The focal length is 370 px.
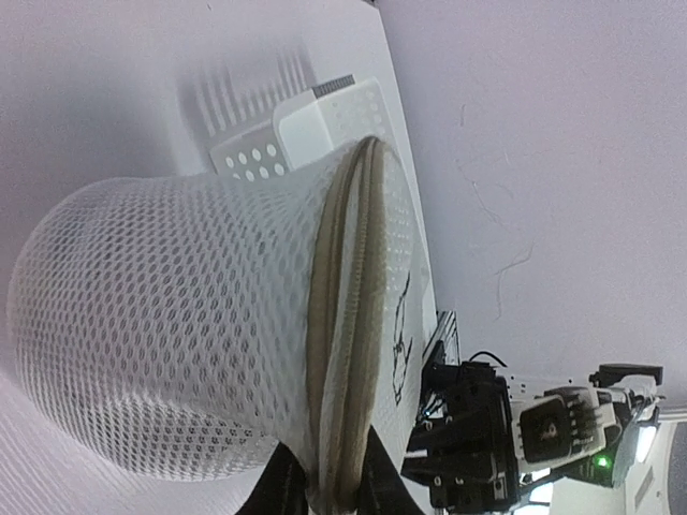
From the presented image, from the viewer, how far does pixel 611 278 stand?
62.1 cm

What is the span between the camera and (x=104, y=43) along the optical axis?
196 millimetres

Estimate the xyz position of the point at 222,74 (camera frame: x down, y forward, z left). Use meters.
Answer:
(-0.161, 0.297, 0.102)

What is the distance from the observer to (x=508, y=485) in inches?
7.67

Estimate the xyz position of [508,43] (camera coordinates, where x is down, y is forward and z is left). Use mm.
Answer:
(-401, 573, -334)

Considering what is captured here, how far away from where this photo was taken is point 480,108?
2.131ft

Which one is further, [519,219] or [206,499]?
[519,219]

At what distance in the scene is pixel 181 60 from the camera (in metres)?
0.257

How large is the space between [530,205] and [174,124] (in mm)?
664

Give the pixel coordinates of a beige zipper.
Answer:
(333, 323)

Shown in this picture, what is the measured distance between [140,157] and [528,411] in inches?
12.07

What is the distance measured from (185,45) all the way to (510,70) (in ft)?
1.962

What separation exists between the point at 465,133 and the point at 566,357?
0.569 metres

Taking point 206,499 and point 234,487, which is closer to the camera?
point 206,499

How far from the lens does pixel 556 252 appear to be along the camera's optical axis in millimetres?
669

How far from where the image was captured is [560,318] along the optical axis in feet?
2.319

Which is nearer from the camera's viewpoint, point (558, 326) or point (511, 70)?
point (511, 70)

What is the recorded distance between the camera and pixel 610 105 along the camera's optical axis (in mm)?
516
